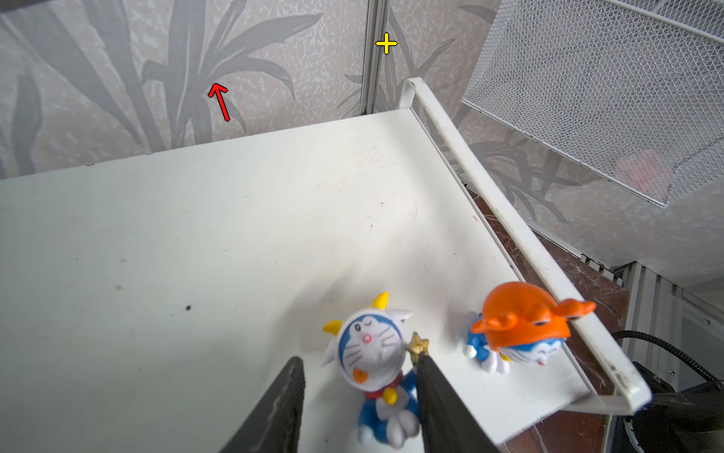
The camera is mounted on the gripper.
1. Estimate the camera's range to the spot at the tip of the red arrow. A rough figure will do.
39 cm
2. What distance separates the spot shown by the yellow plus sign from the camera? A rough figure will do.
60 cm
